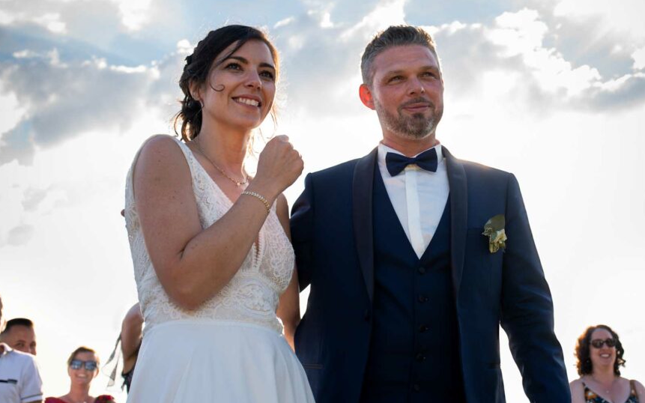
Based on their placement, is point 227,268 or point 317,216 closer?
point 227,268

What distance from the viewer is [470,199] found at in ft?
11.6

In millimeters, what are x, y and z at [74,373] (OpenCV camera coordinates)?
(-2396, 1661, 7941)

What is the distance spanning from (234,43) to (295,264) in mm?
978

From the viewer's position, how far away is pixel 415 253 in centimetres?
333

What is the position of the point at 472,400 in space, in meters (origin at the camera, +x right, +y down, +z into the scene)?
(0.58, 0.76, 3.12)

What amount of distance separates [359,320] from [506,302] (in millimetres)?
713

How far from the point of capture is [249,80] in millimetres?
3277

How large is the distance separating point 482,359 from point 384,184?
0.88 meters

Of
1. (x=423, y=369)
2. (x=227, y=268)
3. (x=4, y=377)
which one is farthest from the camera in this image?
(x=4, y=377)

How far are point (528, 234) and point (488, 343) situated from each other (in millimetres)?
578

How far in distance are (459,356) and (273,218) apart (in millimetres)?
918

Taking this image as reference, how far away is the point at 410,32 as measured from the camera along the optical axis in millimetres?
3860

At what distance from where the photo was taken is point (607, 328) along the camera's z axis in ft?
26.3

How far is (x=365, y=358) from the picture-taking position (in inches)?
124

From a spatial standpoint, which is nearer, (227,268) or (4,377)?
(227,268)

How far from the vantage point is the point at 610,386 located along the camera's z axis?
7.60 m

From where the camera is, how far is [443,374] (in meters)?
3.18

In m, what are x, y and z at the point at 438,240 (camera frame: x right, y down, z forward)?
(0.48, 0.16, 3.36)

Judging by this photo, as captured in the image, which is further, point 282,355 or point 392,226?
point 392,226

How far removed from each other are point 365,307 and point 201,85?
1137mm

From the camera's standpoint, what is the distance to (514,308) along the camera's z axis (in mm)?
3485

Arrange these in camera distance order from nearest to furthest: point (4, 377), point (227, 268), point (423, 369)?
point (227, 268) < point (423, 369) < point (4, 377)
